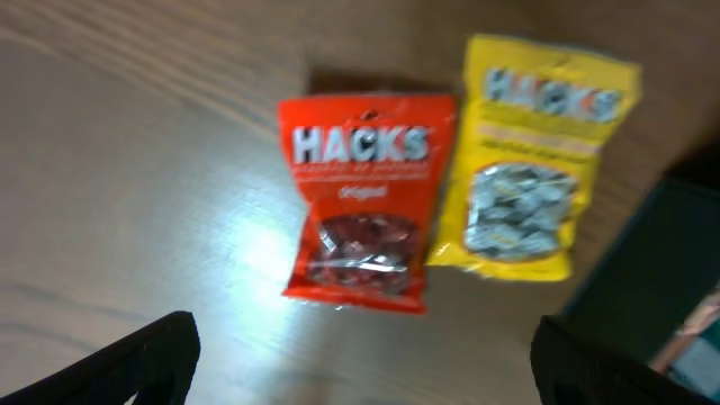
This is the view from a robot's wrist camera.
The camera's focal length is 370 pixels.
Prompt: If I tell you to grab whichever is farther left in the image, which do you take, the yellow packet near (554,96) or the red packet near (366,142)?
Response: the red packet

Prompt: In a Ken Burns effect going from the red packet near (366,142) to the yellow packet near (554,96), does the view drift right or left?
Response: right

